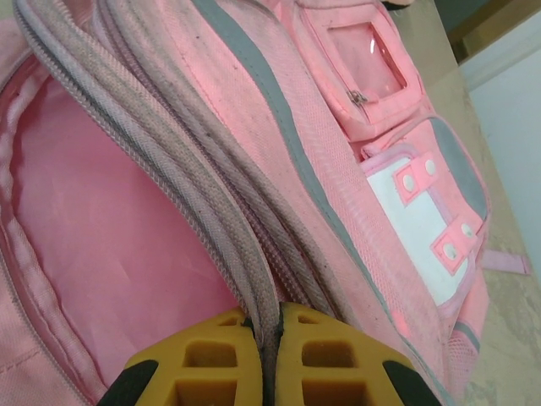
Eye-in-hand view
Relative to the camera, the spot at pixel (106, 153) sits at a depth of 14.9 centimeters.
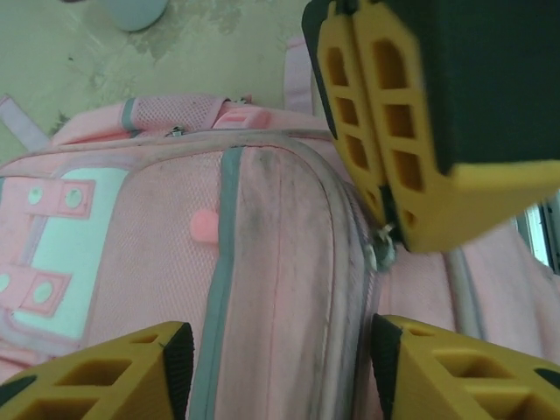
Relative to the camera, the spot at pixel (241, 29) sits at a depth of 36.8 centimeters.
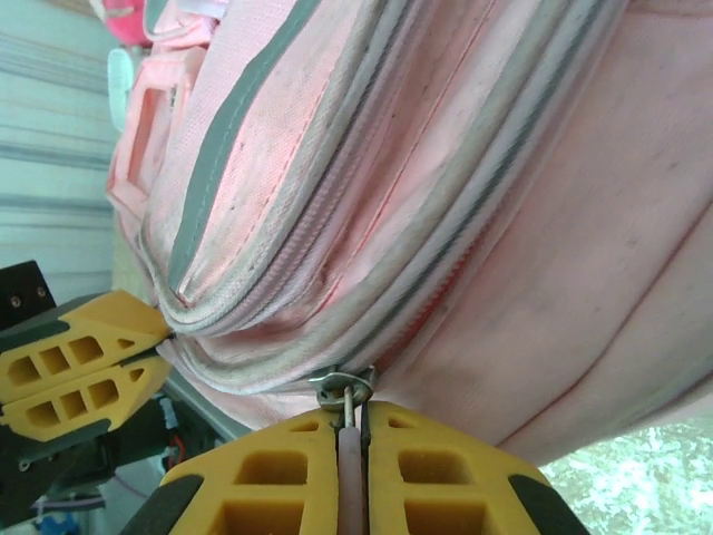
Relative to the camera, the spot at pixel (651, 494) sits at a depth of 17.3 centimeters.
